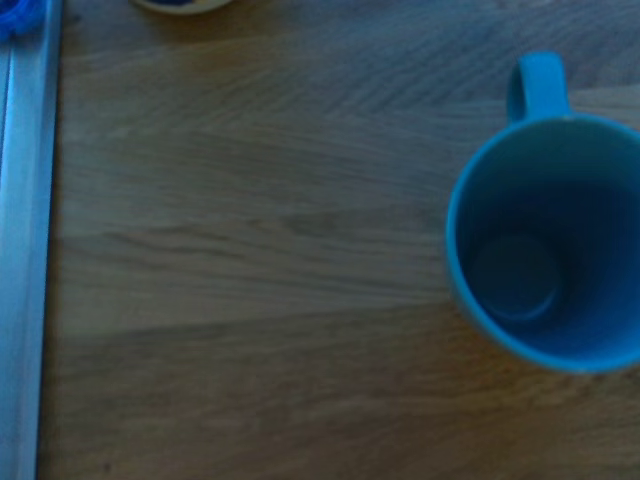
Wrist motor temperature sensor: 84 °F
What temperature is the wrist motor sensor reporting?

The wrist motor sensor reports 84 °F.

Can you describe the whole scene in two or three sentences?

An empty blue mug, seen from above, stands on a wooden surface at the right, with its handle pointing toward the top of the picture. A metallic-looking strip runs down the left side, with something bright blue in the top-left corner. Part of a pale-rimmed item with some blue on it is cut off by the top edge.

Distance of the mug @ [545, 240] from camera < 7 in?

No.

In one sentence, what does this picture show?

The picture shows a blue mug from above on a wooden surface, with a metallic-looking edge along the left side.

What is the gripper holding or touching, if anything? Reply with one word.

Nothing

